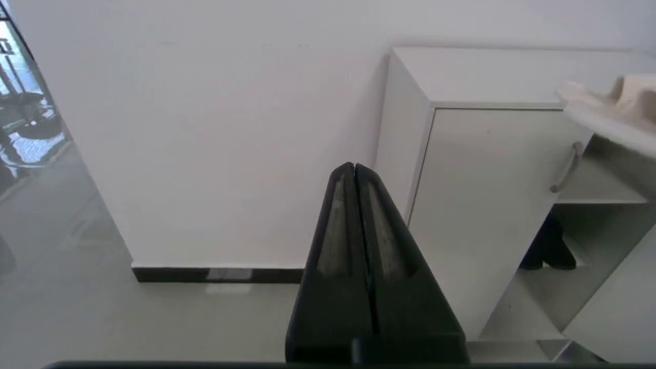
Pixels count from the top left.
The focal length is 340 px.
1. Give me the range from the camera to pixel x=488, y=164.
50.8 cm
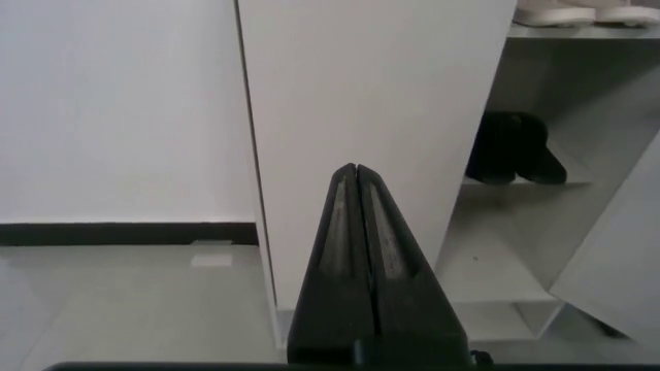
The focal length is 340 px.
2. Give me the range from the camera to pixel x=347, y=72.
40.2 cm
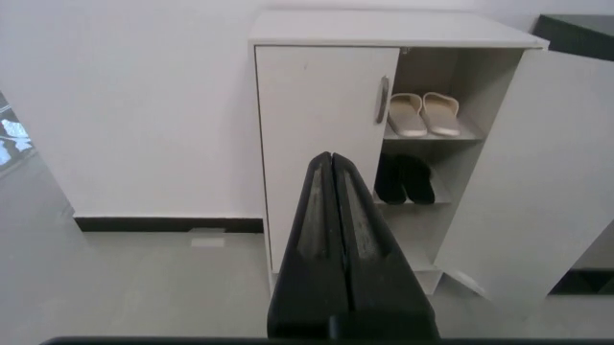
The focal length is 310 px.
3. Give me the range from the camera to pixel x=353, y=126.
65.5 cm
